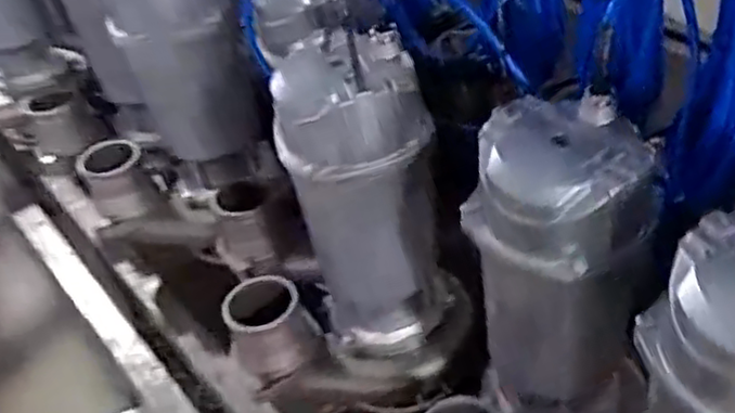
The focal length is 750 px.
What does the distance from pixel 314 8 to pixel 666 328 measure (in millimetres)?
476

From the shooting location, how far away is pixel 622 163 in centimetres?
49.3

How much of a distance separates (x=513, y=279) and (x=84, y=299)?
0.709 meters

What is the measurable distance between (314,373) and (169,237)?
37.4cm

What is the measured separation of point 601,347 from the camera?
1.896 ft

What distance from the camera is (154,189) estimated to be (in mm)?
1026

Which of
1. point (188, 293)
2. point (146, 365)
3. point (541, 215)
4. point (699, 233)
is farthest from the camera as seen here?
point (188, 293)

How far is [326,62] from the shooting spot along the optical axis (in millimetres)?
661

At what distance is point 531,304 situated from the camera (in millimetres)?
576

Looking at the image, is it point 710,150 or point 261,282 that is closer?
point 710,150

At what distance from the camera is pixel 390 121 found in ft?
2.131

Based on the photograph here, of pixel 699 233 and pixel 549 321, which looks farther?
pixel 549 321

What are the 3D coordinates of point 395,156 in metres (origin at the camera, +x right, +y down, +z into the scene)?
(0.025, -0.041, 0.645)

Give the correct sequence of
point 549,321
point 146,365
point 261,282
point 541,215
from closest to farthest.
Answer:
point 541,215 < point 549,321 < point 261,282 < point 146,365

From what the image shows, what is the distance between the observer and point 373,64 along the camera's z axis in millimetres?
659

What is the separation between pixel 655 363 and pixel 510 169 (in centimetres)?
16.4

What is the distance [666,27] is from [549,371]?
290 mm

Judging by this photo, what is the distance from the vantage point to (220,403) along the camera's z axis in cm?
89.4

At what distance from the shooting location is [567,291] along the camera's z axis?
0.559 metres

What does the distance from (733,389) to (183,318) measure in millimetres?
786

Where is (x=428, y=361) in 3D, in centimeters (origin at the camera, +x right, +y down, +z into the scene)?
(6.4, 16.1, 76.7)

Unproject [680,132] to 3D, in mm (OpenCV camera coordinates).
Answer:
(235, -56, 546)

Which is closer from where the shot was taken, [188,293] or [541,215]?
[541,215]
